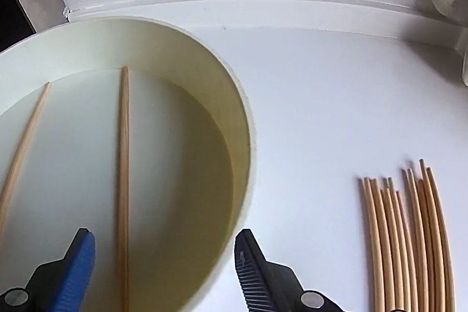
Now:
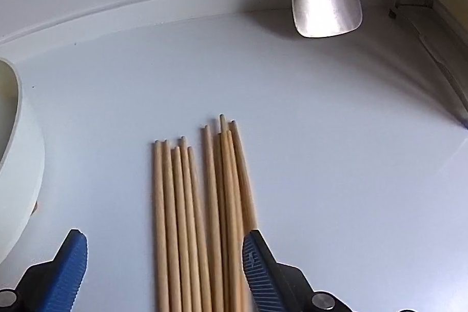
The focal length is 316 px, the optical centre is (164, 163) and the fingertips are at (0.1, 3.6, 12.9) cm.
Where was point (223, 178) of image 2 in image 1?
[430, 229]
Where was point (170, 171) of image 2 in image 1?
[383, 214]
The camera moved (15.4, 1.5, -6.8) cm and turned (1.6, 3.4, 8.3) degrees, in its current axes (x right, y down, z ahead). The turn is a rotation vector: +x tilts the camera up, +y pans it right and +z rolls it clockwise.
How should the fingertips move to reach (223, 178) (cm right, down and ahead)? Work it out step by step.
Same point in image 1: (430, 229)
Lens distortion: too large to triangulate
Depth by eye ~ 25.5 cm
Right of the camera = (x - centre x) * depth / focal length = (223 - 164) * 25.5 / 316 = 4.8 cm
Down from the camera = (y - centre y) * depth / focal length = (178 - 163) * 25.5 / 316 = 1.2 cm
Offset = (right, down, depth) - fingertips = (4.8, 1.2, 25.5) - (0.1, 3.6, 12.9) = (4.7, -2.4, 12.6) cm
Between the fingers? no
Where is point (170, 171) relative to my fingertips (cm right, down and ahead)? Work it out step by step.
Same point in image 1: (383, 214)
Lens distortion: too large to triangulate
Depth by eye ~ 27.3 cm
Right of the camera = (x - centre x) * depth / focal length = (170 - 164) * 27.3 / 316 = 0.5 cm
Down from the camera = (y - centre y) * depth / focal length = (171 - 163) * 27.3 / 316 = 0.7 cm
Offset = (right, down, depth) - fingertips = (0.5, 0.7, 27.3) - (0.1, 3.6, 12.9) = (0.4, -2.9, 14.4) cm
Between the fingers? no
